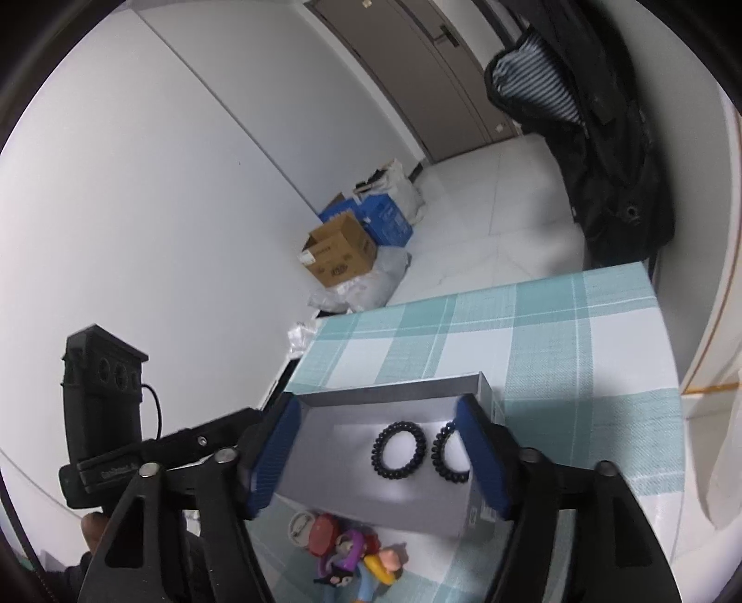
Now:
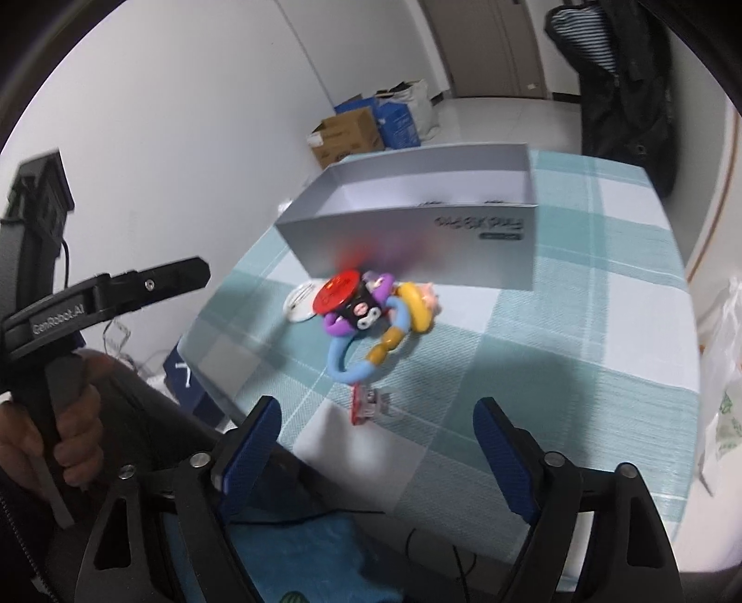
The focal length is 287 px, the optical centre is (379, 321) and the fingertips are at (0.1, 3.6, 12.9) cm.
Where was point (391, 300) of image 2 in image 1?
[358, 568]
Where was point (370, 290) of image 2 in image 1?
[341, 560]
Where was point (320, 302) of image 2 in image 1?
[313, 542]
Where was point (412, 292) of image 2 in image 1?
[375, 563]
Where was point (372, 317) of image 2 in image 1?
[346, 582]
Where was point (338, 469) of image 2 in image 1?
out of view
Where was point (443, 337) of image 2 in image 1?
[408, 584]
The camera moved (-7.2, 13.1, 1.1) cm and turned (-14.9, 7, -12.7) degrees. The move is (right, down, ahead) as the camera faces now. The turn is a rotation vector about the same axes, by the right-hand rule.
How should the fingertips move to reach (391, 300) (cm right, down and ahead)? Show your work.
Same point in image 1: (358, 568)
Lens distortion: too large to triangulate
Depth by eye ≈ 16.3 cm
Right of the camera = (x - centre x) · depth / focal length = (391 - 379) · 16.3 / 287 = 0.7 cm
Down from the camera = (y - centre y) · depth / focal length = (300 - 321) · 16.3 / 287 = -1.2 cm
From the fingertips = (right, down, depth) - fingertips = (0.7, -1.2, 16.3) - (0.1, 3.6, 12.9) = (0.6, -4.8, 3.4) cm
Would closing now pinch that exact spot? no
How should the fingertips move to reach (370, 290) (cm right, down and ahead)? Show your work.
Same point in image 1: (341, 560)
Lens distortion: too large to triangulate
Depth by eye ≈ 16.9 cm
Right of the camera = (x - centre x) · depth / focal length = (370 - 379) · 16.9 / 287 = -0.5 cm
Down from the camera = (y - centre y) · depth / focal length = (290 - 321) · 16.9 / 287 = -1.8 cm
From the fingertips = (right, down, depth) - fingertips = (-0.5, -1.8, 16.9) - (0.1, 3.6, 12.9) = (-0.6, -5.4, 4.0) cm
Would closing now pinch that exact spot? no
